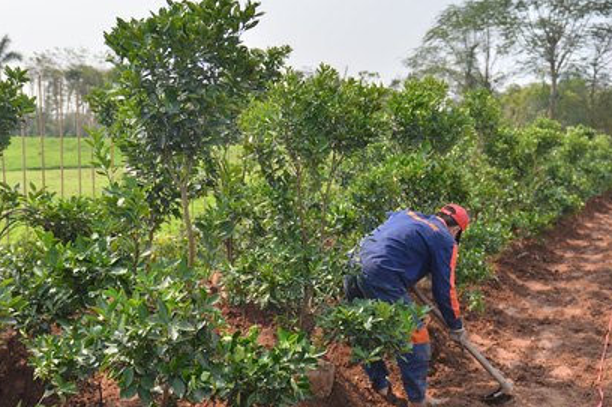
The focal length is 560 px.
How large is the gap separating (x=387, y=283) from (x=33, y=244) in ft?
8.25

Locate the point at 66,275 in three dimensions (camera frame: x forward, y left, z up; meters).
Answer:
(2.87, 1.27, -0.38)

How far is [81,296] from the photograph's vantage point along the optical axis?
2888 mm

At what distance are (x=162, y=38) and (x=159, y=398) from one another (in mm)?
1998

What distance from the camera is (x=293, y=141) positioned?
4.26m

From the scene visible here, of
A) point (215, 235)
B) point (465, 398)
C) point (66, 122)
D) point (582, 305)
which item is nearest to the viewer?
point (215, 235)

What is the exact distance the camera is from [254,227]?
518cm

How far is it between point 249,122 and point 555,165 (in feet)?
30.4

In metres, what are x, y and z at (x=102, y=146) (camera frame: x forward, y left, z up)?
(3.56, 1.33, 0.37)

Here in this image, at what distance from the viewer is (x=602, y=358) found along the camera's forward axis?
5315mm

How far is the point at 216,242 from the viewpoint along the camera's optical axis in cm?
310

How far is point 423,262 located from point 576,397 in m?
1.76

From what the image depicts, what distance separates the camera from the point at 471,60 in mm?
36349

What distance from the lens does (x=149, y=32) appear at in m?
3.03

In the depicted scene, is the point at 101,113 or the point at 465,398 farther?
the point at 101,113

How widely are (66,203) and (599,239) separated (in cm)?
1114

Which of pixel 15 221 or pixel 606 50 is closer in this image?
pixel 15 221

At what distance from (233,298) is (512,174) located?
6901mm

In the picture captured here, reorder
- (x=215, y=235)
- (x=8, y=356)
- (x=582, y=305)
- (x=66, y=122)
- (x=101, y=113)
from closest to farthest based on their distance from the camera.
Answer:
1. (x=215, y=235)
2. (x=8, y=356)
3. (x=101, y=113)
4. (x=582, y=305)
5. (x=66, y=122)

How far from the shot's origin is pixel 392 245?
4294 mm

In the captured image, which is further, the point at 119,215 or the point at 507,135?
the point at 507,135

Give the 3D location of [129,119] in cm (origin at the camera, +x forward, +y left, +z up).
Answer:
(322, 104, 49)

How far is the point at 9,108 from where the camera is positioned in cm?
424
